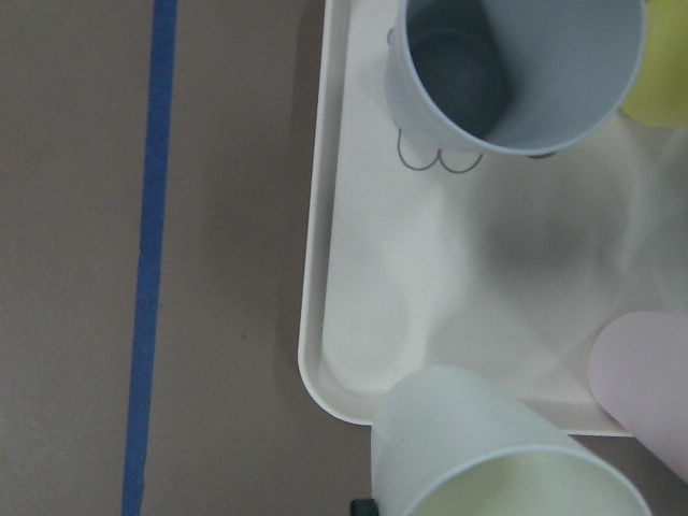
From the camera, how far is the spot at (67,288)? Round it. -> 9 inches
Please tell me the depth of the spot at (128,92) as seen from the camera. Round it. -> 9 inches
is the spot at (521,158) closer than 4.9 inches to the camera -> no
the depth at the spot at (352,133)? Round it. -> 9 inches
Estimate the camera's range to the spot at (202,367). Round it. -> 9 inches
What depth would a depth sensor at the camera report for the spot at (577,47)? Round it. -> 7 inches
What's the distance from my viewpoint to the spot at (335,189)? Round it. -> 9 inches
